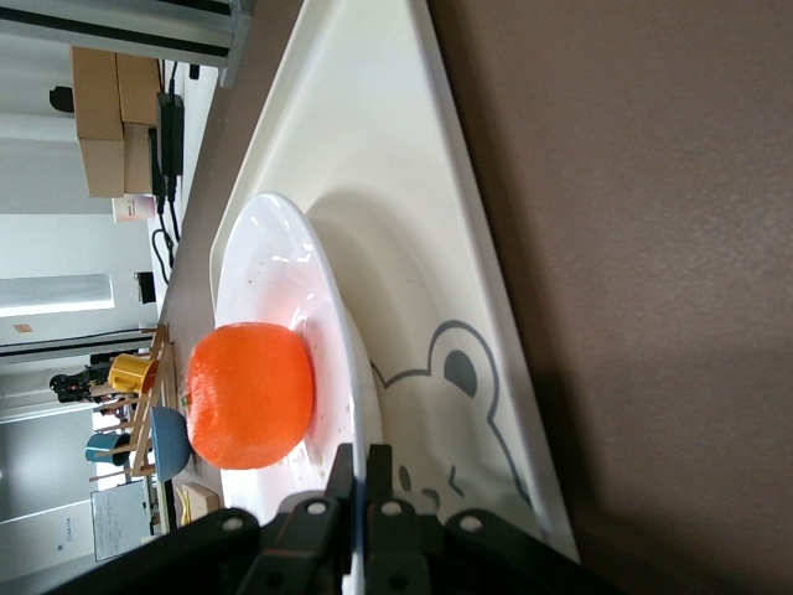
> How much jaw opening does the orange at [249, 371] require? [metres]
Roughly 0.057 m.
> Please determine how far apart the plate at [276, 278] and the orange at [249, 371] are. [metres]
Roughly 0.054 m.
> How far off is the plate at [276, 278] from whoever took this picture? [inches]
Roughly 9.9 in.
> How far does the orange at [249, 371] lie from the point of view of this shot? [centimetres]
Roughly 22.1 cm.
